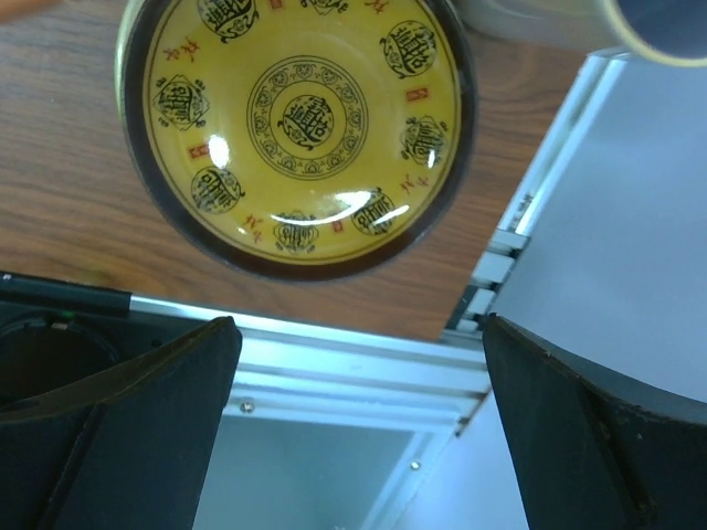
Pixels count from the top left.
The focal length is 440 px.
Which way, right or left, should the robot turn its wrist to bring the pale round dish at (540, 23) to the middle of the picture?
=> right
Suppose the image is cut in two down the middle and only the right piece is saved. Is the part of the pale round dish at (540, 23) in the saved piece?
=> yes
